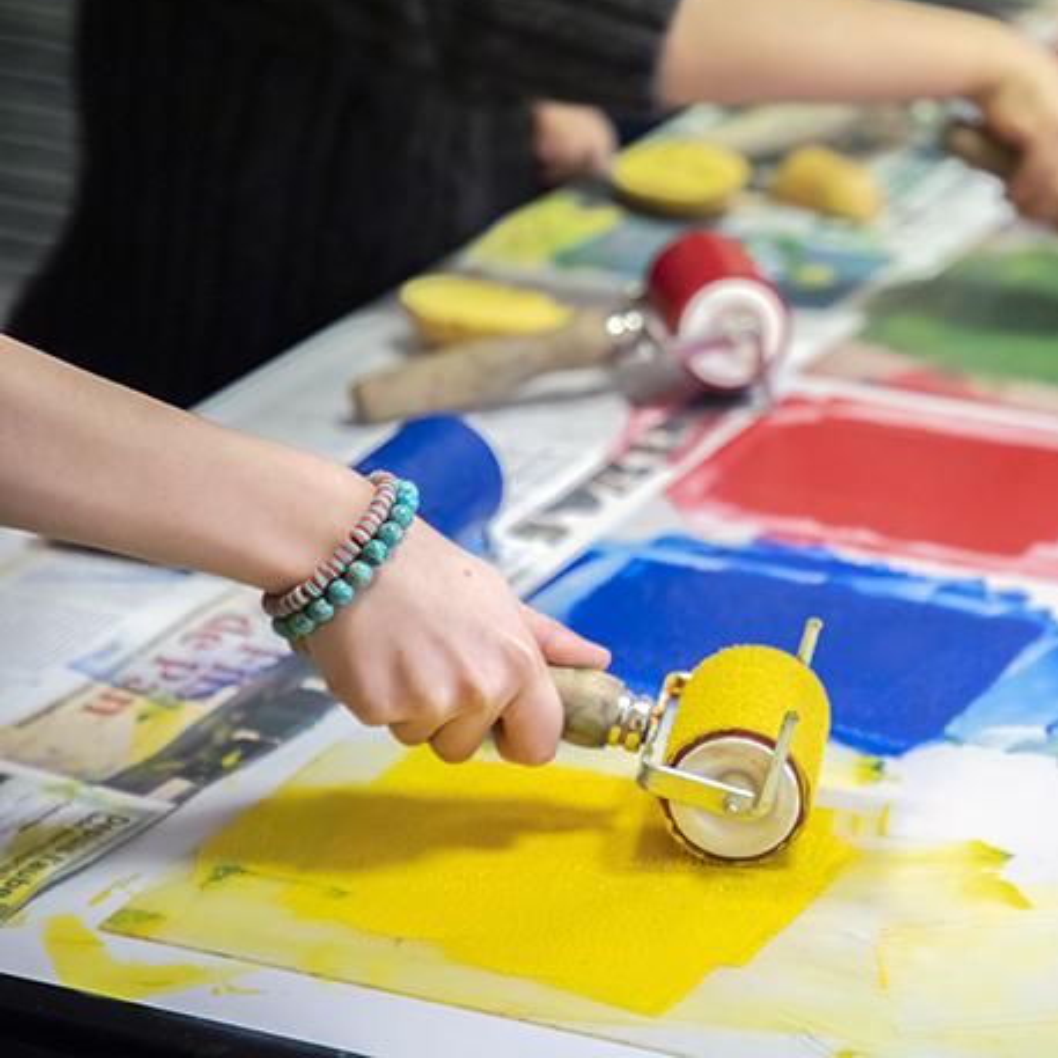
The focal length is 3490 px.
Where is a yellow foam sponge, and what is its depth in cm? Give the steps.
Position in the image: (478, 309)
Opposite edges: (401, 304), (570, 313)
Apparent size = sqrt((570 - 401)^2 + (313 - 304)^2) = 169 px
True size: about 7.7 cm
Depth = focal length * true size / apparent size = 3490 * 7.7 / 169 = 159.0 cm
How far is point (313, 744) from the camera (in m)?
1.302
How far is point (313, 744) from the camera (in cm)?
130.2
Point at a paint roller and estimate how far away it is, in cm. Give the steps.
Position in the image: (658, 320)
Opposite edges: (357, 399), (779, 297)
Apparent size = sqrt((779 - 357)^2 + (399 - 297)^2) = 434 px
True size: about 19.2 cm
Depth = focal length * true size / apparent size = 3490 * 19.2 / 434 = 154.4 cm
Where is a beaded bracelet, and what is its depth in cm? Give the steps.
Position in the image: (348, 561)
Opposite edges: (281, 635), (415, 485)
Apparent size = sqrt((415 - 281)^2 + (635 - 485)^2) = 201 px
True size: about 6.8 cm
Depth = focal length * true size / apparent size = 3490 * 6.8 / 201 = 118.1 cm
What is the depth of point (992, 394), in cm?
158.0
